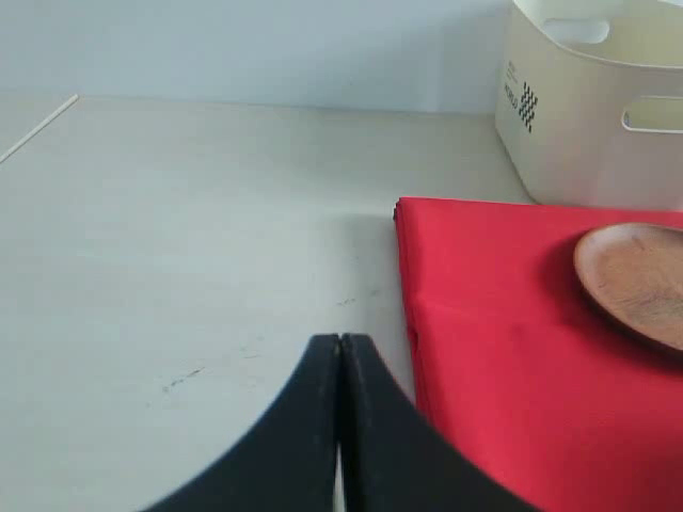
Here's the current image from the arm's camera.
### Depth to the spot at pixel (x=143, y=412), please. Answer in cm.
30.7 cm

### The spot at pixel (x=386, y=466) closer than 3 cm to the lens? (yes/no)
no

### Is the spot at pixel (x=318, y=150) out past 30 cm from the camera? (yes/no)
yes

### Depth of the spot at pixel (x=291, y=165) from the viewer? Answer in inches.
21.6 in

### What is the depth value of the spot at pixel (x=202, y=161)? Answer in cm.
55.0 cm

